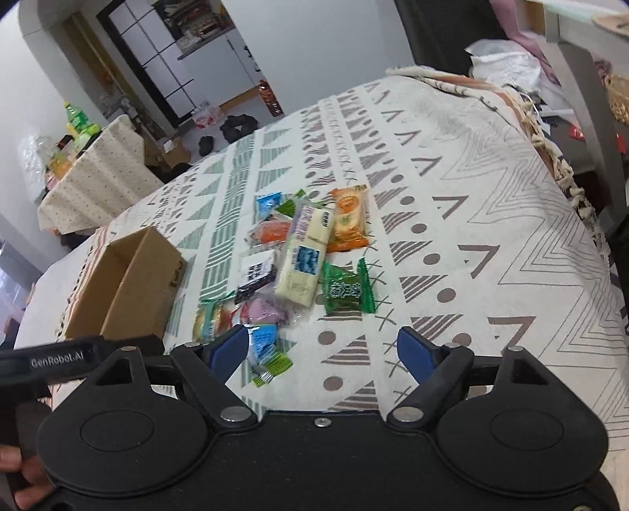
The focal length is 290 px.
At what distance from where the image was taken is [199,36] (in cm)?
197.9

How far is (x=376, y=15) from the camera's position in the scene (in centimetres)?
110.6

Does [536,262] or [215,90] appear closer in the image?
[536,262]

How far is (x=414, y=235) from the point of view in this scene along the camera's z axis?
309mm

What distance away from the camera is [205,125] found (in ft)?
7.736

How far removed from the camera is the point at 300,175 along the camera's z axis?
471 millimetres

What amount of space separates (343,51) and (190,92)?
231.0cm

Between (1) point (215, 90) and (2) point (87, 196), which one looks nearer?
(2) point (87, 196)

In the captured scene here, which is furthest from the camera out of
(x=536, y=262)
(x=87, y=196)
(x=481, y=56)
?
(x=87, y=196)

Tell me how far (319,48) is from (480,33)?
1.058 m

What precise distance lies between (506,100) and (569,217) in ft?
0.705

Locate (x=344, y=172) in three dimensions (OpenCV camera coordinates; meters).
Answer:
(0.033, -0.131, 0.432)

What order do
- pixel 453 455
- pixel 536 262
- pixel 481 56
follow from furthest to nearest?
pixel 481 56 → pixel 536 262 → pixel 453 455

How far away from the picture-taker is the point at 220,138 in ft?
6.694

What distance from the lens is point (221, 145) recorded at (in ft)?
6.401

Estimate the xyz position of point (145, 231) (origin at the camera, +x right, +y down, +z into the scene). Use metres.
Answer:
(-0.280, -0.042, 0.402)

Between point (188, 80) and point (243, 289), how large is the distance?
3.336 metres

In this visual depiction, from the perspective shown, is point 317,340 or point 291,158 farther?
point 291,158

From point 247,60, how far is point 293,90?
126.2 cm

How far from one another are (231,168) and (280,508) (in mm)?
656

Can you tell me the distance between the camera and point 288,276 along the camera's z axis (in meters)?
0.301

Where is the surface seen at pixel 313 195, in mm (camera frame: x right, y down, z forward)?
(-12, -93, 428)

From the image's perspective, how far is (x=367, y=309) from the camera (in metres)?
0.278
